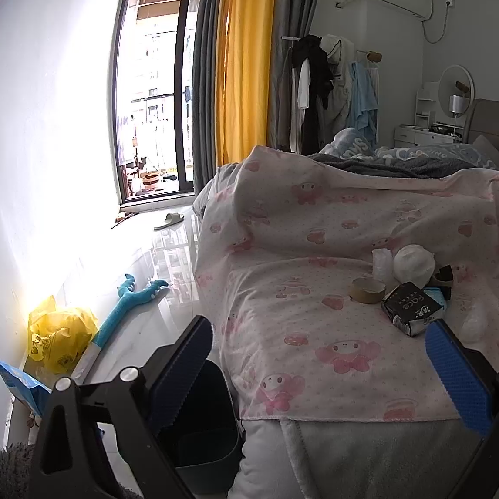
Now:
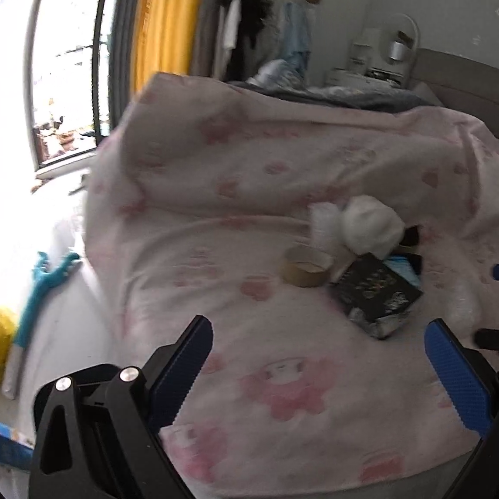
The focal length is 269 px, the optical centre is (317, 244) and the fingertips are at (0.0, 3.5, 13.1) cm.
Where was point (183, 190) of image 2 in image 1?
[282, 236]
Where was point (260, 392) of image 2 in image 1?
[329, 357]
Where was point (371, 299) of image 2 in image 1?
[406, 310]
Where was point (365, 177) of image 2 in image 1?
[413, 231]
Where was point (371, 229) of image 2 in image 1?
[411, 265]
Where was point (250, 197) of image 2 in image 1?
[331, 244]
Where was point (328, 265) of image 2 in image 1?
[382, 289]
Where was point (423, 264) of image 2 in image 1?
[452, 293]
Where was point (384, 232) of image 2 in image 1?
[421, 267]
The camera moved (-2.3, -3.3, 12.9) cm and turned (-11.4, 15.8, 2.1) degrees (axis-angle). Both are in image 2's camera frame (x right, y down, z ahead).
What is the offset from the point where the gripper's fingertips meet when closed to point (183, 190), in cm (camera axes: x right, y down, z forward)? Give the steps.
In image 1: (282, 236)
Lens distortion: too large to triangulate
Depth ~ 30.3 cm
Right of the camera ~ -16.9 cm
Down from the camera ~ -6.8 cm
Offset = (right, down, depth) - fingertips = (-16.9, -6.8, 30.3) - (0.0, 3.5, 13.1) = (-16.9, -10.3, 17.2) cm
Would the fingertips close on that exact spot? no
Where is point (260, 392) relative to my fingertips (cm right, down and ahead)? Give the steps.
In image 1: (329, 357)
Lens distortion: too large to triangulate
Depth ~ 16.0 cm
Right of the camera ~ -3.9 cm
Down from the camera ~ 10.1 cm
Offset = (right, down, depth) - fingertips = (-3.9, 10.1, 16.0) - (0.0, 3.5, 13.1) = (-3.9, 6.6, 2.9) cm
Would the fingertips close on that exact spot? no
